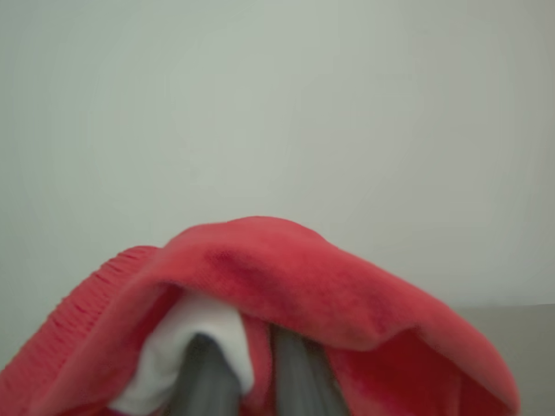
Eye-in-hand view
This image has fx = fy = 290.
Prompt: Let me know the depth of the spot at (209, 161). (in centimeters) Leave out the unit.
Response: 60.2

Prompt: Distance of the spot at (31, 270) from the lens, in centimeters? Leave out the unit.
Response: 55.7

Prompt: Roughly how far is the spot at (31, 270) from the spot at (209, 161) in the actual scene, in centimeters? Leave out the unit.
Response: 44.9

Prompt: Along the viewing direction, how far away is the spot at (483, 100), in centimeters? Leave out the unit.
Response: 70.3

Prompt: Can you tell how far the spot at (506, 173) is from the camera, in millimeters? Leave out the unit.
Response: 754

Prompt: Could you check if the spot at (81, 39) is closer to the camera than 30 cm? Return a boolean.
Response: false

